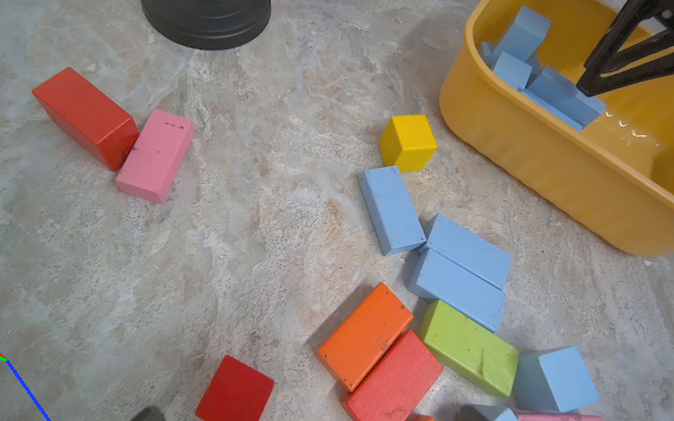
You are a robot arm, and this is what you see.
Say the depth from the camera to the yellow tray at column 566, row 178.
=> It's 25.3 centimeters away.
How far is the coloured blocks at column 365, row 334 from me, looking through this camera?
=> Roughly 19.1 centimeters from the viewpoint.
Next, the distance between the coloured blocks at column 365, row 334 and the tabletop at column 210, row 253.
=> roughly 10.7 centimeters
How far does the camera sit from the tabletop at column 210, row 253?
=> The tabletop at column 210, row 253 sits about 20.4 centimeters away.
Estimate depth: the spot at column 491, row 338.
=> About 20.9 centimeters.
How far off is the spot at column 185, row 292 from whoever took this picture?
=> Its depth is about 19.1 centimeters.
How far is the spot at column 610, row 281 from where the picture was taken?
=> Close to 26.6 centimeters.
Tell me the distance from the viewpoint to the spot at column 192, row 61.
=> The depth is 26.4 centimeters.
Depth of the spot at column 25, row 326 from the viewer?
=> Roughly 16.5 centimeters.
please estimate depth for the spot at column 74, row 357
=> Somewhere near 16.5 centimeters.
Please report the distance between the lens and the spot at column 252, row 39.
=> Maybe 28.7 centimeters.
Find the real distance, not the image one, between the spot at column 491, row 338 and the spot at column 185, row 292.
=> Around 19.0 centimeters, point to point.
